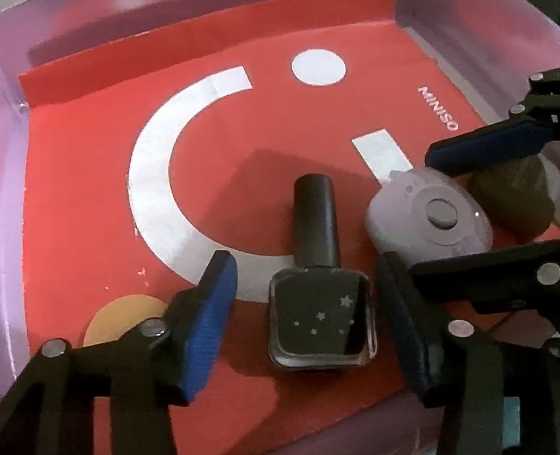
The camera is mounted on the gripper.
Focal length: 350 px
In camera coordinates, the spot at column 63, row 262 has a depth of 133 mm.
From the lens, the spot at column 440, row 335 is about 77 mm away.
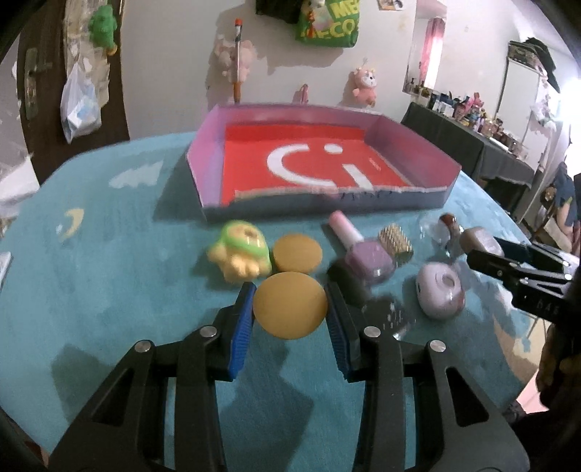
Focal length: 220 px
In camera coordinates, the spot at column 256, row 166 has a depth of 294 mm.
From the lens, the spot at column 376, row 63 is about 1018 mm away.
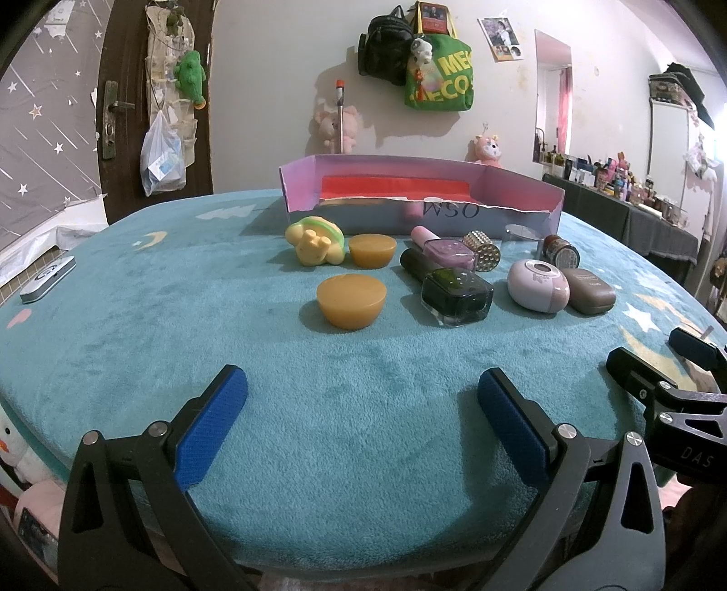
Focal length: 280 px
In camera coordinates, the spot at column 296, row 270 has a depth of 205 mm.
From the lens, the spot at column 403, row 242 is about 258 mm away.
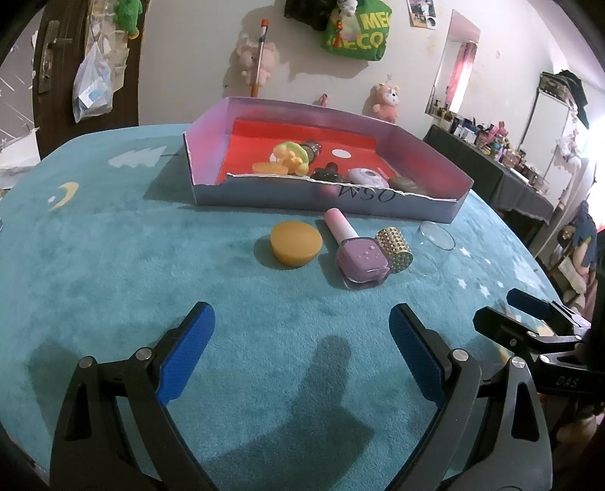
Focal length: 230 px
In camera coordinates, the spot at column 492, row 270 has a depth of 210 mm.
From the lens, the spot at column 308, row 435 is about 84 mm away.
